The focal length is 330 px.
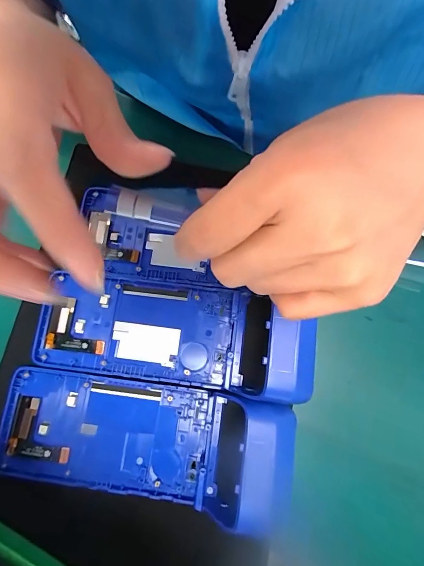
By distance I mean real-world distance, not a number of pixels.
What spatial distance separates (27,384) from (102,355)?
0.214 ft

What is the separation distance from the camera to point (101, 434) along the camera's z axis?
268 millimetres

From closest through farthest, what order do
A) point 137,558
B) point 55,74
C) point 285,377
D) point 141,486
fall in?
1. point 55,74
2. point 285,377
3. point 141,486
4. point 137,558

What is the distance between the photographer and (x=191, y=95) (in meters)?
0.228

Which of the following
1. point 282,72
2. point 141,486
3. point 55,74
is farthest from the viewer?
point 141,486

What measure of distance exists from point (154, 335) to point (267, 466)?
5.10 inches

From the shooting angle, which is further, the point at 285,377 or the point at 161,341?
the point at 161,341

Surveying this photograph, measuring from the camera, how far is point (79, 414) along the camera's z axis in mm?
270

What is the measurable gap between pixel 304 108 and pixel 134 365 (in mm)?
231

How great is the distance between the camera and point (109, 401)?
0.895ft

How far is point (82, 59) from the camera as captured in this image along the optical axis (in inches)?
5.38

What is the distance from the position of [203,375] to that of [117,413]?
76mm

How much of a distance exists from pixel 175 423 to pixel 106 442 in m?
0.057

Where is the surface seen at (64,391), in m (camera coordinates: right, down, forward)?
(-0.120, 0.088, 0.273)

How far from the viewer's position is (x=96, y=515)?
30.9cm

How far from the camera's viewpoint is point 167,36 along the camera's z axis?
193mm

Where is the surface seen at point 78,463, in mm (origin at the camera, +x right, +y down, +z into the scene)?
(-103, 139, 261)

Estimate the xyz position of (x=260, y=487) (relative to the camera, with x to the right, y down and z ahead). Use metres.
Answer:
(0.031, 0.129, 0.212)

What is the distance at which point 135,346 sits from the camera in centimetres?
27.8

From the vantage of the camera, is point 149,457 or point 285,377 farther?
point 149,457

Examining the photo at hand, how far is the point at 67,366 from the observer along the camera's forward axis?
277mm

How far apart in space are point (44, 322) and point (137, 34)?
0.232m

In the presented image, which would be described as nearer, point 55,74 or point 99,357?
point 55,74
